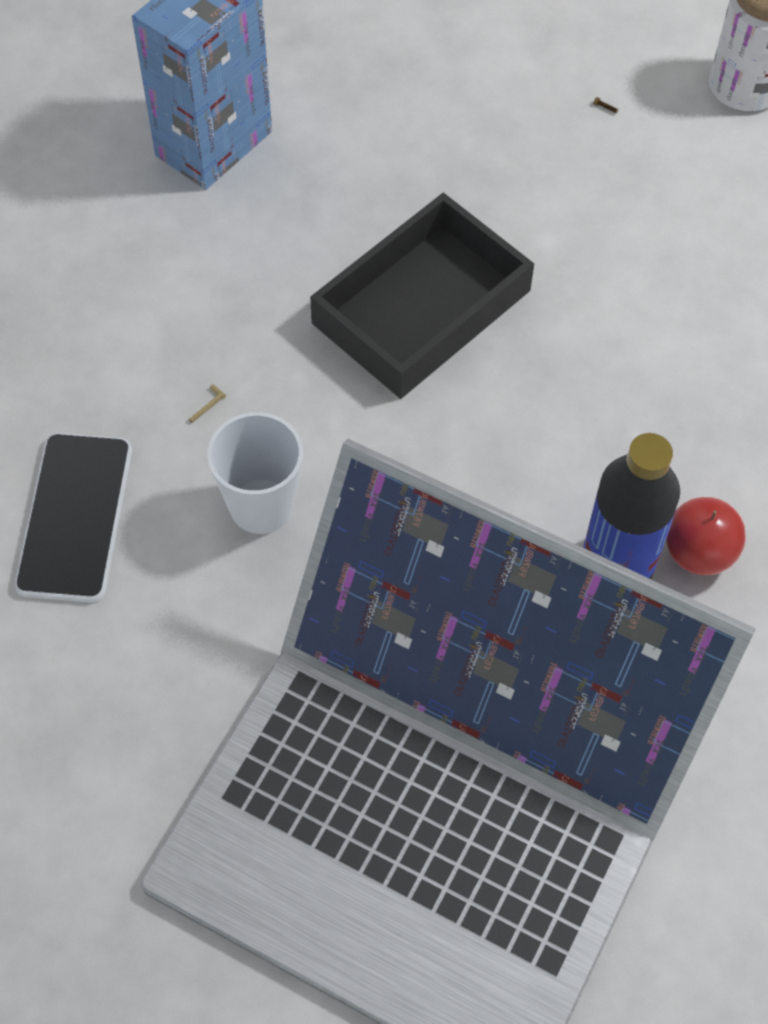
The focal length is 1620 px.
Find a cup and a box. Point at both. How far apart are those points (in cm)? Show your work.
Cup: pixel (257, 466), depth ≈ 127.1 cm
Box: pixel (204, 82), depth ≈ 132.7 cm
Gap in the image plane ≈ 31.9 cm
Depth gap = 132.7 − 127.1 = 5.6 cm
Total distance = √(gap in the image plane² + depth gap²) = √(31.9² + 5.6²) = 32.4 cm
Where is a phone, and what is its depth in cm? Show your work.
Location: (73, 518)
Edges: (30, 509), (117, 525)
Size in the image = √((117 − 30)² + (525 − 509)²) = 88 px
Physical size ≈ 7.1 cm
Distance = focal length × physical size / size in the image = 1620 × 7.1 / 88 = 130.7 cm
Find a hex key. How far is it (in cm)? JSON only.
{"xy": [209, 404], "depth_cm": 131.8}
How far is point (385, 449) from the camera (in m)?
1.304
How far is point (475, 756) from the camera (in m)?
1.168
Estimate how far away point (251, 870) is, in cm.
112.6
